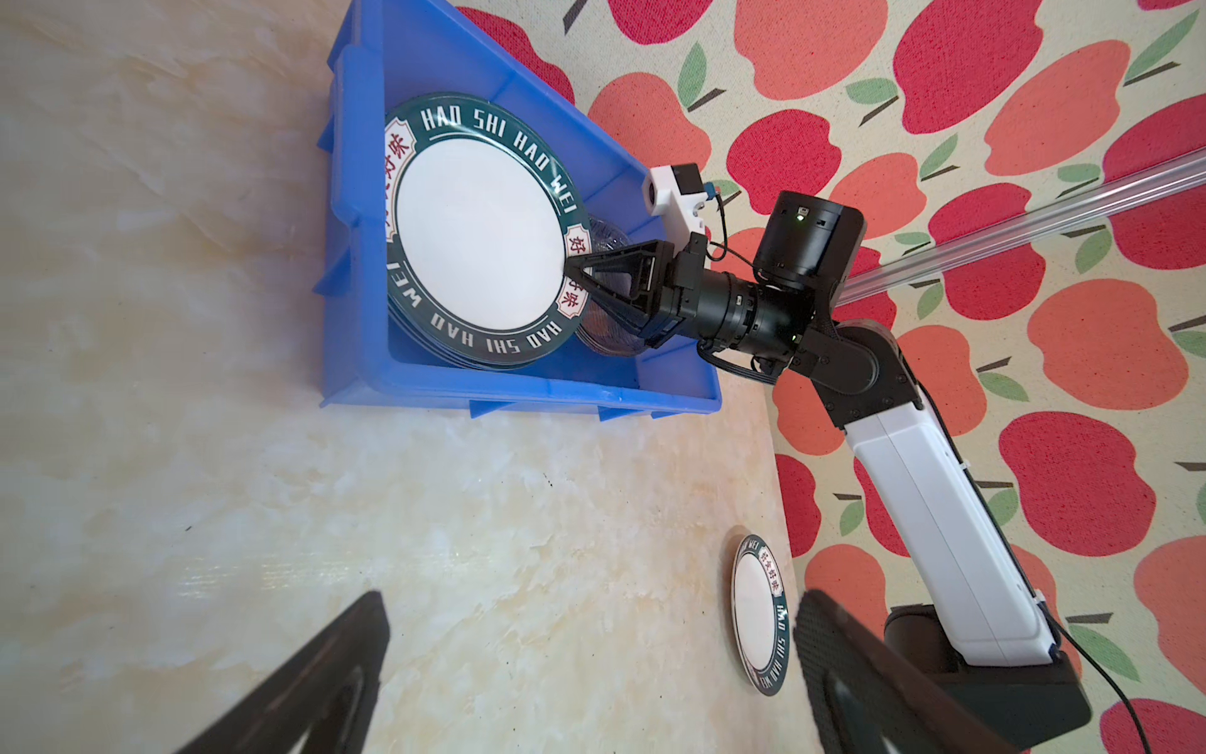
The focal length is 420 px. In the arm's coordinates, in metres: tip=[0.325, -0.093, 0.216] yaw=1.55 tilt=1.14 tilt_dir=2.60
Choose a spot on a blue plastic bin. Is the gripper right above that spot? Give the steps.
Blue plastic bin: at (408, 48)
Spot straight below the gripper: (299, 597)
Offset right in the picture ≈ -0.035 m, after correcting for the viewing angle (in raw pixels, the point is right of the landing spot)
Offset up in the picture ≈ 0.310 m
Picture right, in the arm's axes = (cos(yaw), sin(yaw)) = (cos(1.55), sin(1.55)) = (0.021, 1.000)
Picture up, in the arm's axes = (-sin(yaw), cos(yaw)) = (-1.000, 0.021)
Move = offset right × picture right + offset up × picture up = -0.035 × (0.021, 1.000) + 0.310 × (-1.000, 0.021) = (-0.311, -0.028) m
Goal = tip + move = (0.325, -0.093) + (-0.311, -0.028) = (0.014, -0.121) m
Length of the move = √((-0.311)² + (-0.028)²) = 0.312 m
Lined up (within 0.02 m)? 0.312 ≥ 0.02, so no
